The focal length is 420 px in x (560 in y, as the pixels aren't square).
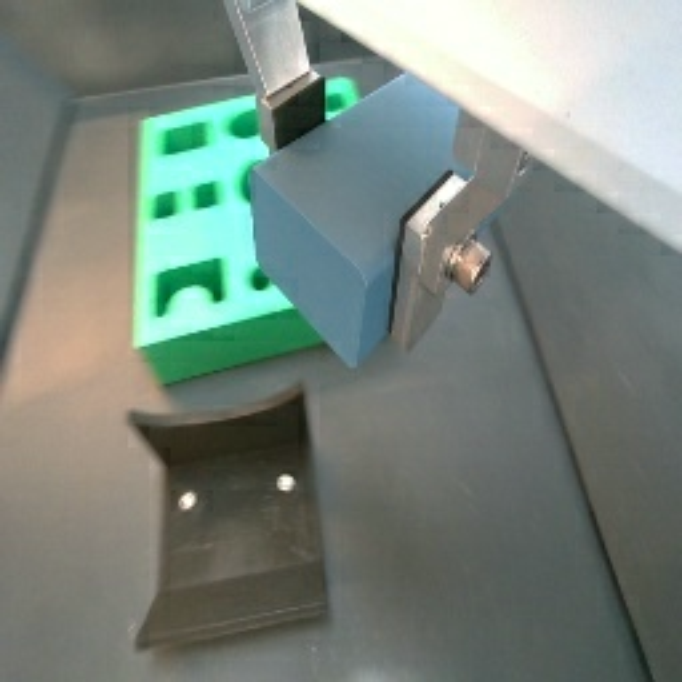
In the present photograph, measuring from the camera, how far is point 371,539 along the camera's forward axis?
31.1cm

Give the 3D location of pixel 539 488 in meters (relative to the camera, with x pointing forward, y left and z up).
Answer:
(0.322, -0.161, -0.087)

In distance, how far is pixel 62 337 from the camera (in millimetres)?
394

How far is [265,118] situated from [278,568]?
242mm

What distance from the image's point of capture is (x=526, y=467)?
0.330 meters

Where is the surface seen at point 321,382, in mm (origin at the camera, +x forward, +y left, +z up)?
(367, 11, -27)

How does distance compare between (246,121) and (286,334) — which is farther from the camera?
(246,121)

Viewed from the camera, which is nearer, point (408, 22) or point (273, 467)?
point (408, 22)

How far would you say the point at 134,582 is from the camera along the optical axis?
302 mm

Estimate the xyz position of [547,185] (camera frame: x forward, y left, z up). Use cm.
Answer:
(39.3, -20.4, 11.1)

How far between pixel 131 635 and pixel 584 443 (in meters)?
0.351

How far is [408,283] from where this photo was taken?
4.46 inches

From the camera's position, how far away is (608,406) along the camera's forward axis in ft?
1.026

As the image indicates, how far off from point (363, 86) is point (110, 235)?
13.44 inches

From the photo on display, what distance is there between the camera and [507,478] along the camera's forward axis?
1.073ft

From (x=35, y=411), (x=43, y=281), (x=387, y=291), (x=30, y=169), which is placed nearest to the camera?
(x=387, y=291)

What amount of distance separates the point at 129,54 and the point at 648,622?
2.239 ft

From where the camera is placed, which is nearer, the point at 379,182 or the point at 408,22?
the point at 408,22

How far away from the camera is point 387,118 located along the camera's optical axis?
0.144 metres

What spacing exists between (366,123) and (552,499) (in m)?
0.280

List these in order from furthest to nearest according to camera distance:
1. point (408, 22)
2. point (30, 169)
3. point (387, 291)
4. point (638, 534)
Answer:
1. point (30, 169)
2. point (638, 534)
3. point (387, 291)
4. point (408, 22)

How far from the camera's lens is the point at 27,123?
0.489m

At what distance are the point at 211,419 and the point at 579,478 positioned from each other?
283 millimetres
